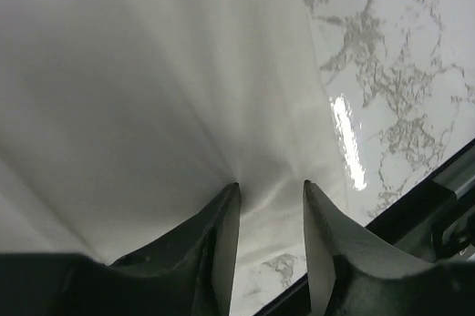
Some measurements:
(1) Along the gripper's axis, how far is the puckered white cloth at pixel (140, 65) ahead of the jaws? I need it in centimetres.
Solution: 1.1
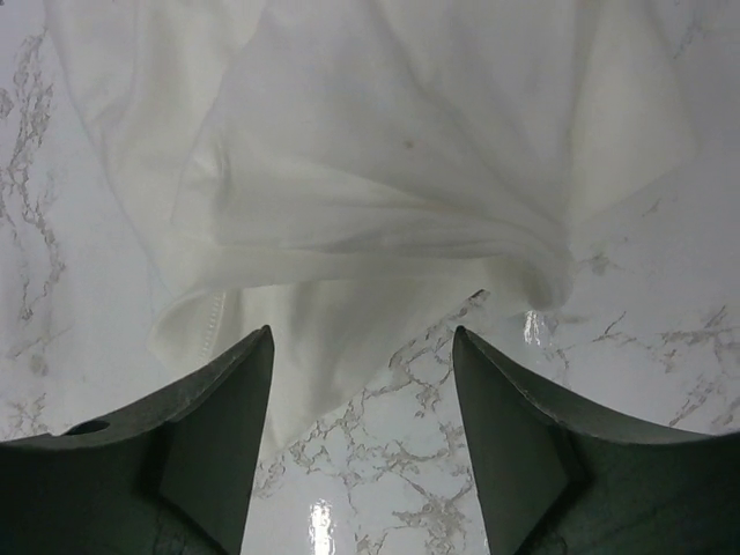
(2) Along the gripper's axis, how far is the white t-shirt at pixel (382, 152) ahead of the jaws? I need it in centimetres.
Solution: 3.1
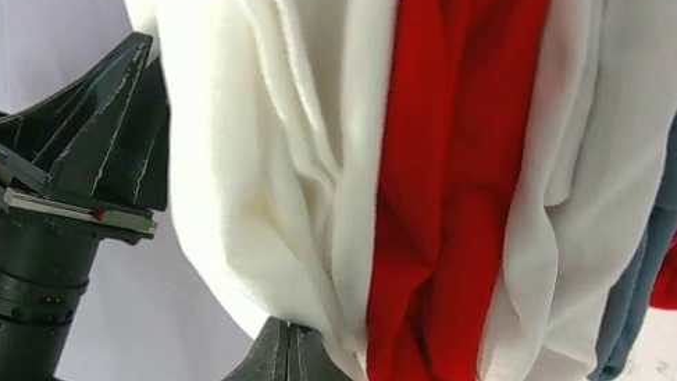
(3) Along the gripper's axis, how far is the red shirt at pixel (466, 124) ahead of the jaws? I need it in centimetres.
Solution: 1.5
